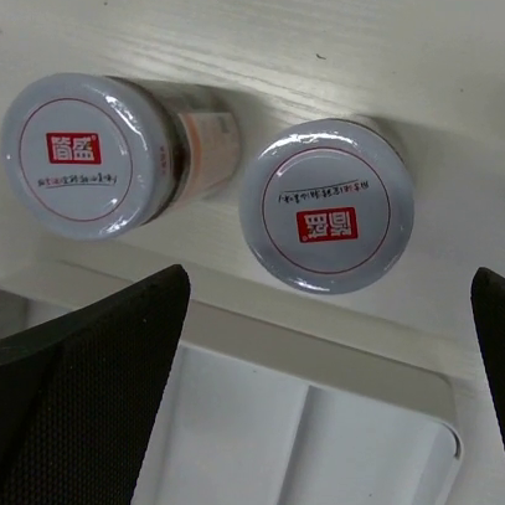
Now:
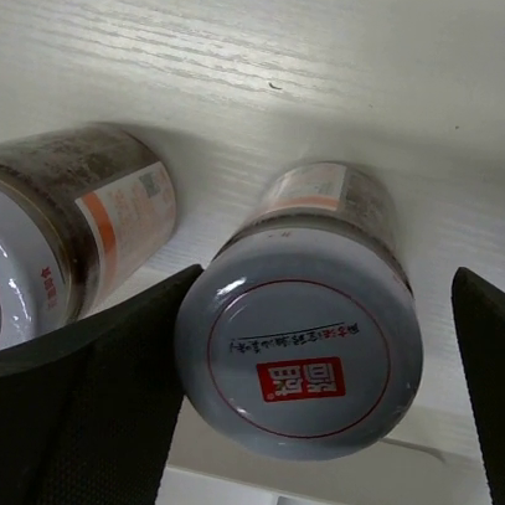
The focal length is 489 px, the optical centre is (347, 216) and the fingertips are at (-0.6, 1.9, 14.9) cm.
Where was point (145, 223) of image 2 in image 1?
[219, 151]
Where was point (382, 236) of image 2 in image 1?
[392, 144]
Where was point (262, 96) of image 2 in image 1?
[309, 63]
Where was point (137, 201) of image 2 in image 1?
[215, 131]
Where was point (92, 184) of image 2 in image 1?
[187, 109]
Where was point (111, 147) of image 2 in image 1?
[198, 93]
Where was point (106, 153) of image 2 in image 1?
[195, 95]
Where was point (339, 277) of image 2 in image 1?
[357, 146]
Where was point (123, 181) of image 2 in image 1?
[207, 115]
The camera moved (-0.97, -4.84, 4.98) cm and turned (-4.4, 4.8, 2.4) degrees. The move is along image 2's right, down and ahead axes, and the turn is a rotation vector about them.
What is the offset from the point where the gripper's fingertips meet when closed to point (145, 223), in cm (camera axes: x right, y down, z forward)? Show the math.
Match in image 1: (219, 151)
Lens distortion: small
With the camera's turn undone = (219, 151) rotated by (4.4, -4.8, -2.4) degrees = (169, 117)
Parallax in y = 117 - 223 = -106 px
Pixels from centre = 117 - 216 = -99 px
Depth = (focal length * move down - pixels from centre * move ahead) / parallax = (489 * (-4.84) - (-99) * 4.98) / (-106) = (-2366.76 - (-493.02)) / (-106) = -1873.74 / (-106) = 17.7 cm
Right of the camera = (x - centre x) * depth / focal length = (145 - 347) * 17.7 / 489 = -7.3 cm
Down from the camera = (y - centre y) * depth / focal length = (223 - 216) * 17.7 / 489 = 0.3 cm
Offset = (right, down, depth) - fingertips = (-7.3, 0.3, 17.7) - (-0.6, 1.9, 14.9) = (-6.7, -1.6, 2.8) cm
If I closed now, would that point be between the fingertips? no
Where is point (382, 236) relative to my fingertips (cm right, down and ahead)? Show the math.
Match in image 1: (392, 144)
Lens distortion: small
With the camera's turn undone = (392, 144) rotated by (4.4, -4.8, -2.4) degrees = (347, 104)
Parallax in y = 104 - 236 = -132 px
Pixels from centre = 104 - 216 = -112 px
Depth = (focal length * move down - pixels from centre * move ahead) / parallax = (489 * (-4.84) - (-112) * 4.98) / (-132) = (-2366.76 - (-557.76)) / (-132) = -1809 / (-132) = 13.7 cm
Right of the camera = (x - centre x) * depth / focal length = (382 - 347) * 13.7 / 489 = 1.0 cm
Down from the camera = (y - centre y) * depth / focal length = (236 - 216) * 13.7 / 489 = 0.6 cm
Offset = (right, down, depth) - fingertips = (1.0, 0.6, 13.7) - (-0.6, 1.9, 14.9) = (1.6, -1.3, -1.2) cm
If I closed now, would that point be between the fingertips? maybe
